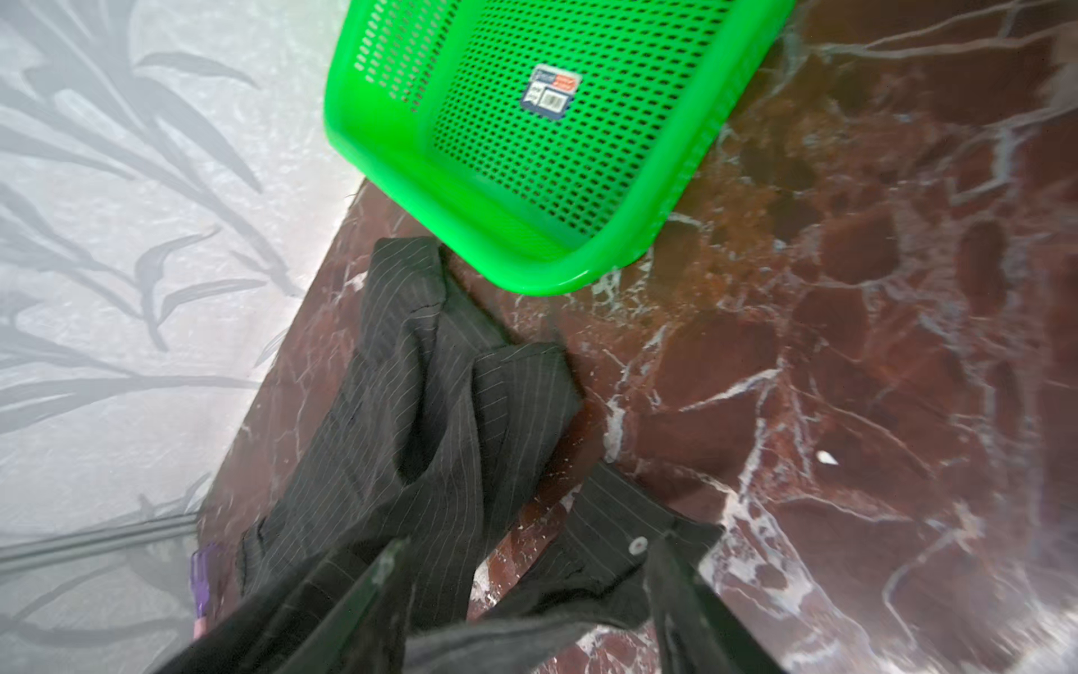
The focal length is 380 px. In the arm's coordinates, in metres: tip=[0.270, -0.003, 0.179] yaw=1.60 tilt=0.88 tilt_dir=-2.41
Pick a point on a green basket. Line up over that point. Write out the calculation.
Green basket: at (533, 120)
Where the gripper would land: (696, 467)
Error right in the image ≈ -0.109 m
Error up in the image ≈ 0.263 m
Image right, in the arm's axes = (cos(yaw), sin(yaw)) = (cos(1.60), sin(1.60)) = (-0.029, 1.000)
Image up, in the arm's axes = (-sin(yaw), cos(yaw)) = (-1.000, -0.029)
Move = error right × image right + error up × image up = -0.109 × (-0.029, 1.000) + 0.263 × (-1.000, -0.029) = (-0.260, -0.117) m
Goal = tip + move = (0.270, -0.003) + (-0.260, -0.117) = (0.010, -0.120) m
Length of the move = √((-0.260)² + (-0.117)²) = 0.285 m
Lined up before moving (within 0.02 m)? 0.285 ≥ 0.02, so no
